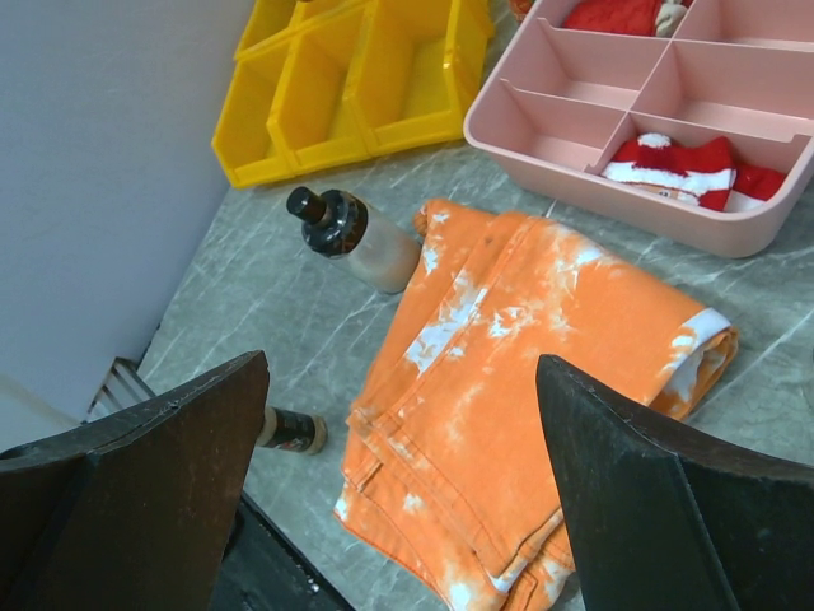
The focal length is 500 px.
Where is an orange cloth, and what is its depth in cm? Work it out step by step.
Position in the image: (450, 490)
Endpoints: (413, 572), (597, 246)
Size in pixels = sqrt((597 - 413)^2 + (572 - 246)^2) = 374 px
Actual size ≈ 28.0 cm
Distance = focal length * actual size / size in pixels = 500 * 28.0 / 374 = 37.4 cm
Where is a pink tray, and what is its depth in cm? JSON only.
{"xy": [606, 83], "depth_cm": 43.6}
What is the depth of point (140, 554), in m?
0.084
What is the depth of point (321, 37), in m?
0.617
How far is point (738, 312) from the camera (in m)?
0.334
